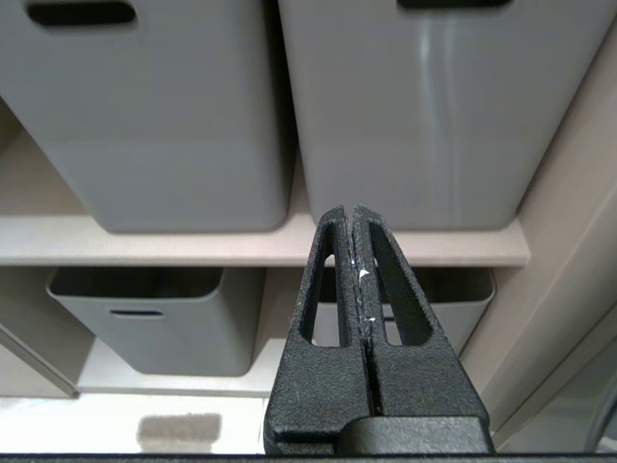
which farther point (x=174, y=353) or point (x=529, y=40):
Point (x=174, y=353).
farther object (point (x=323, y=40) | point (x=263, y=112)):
Point (x=263, y=112).
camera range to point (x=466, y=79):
0.32 metres.
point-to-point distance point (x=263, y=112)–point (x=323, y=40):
0.09 metres.
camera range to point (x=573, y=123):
0.35 metres.
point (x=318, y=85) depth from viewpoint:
0.33 metres.
